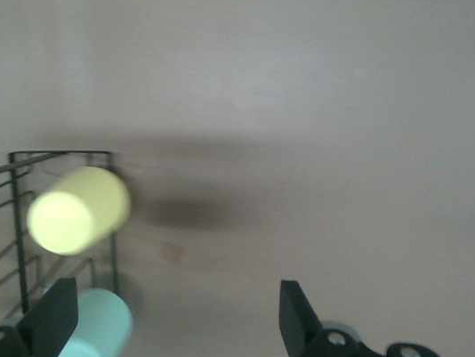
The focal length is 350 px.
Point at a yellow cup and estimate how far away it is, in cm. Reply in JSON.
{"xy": [78, 210], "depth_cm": 30.4}
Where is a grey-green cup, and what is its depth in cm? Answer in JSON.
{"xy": [87, 335], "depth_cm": 33.3}
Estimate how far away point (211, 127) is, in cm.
43.7
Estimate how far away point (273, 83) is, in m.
0.425
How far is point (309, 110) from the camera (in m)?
0.428
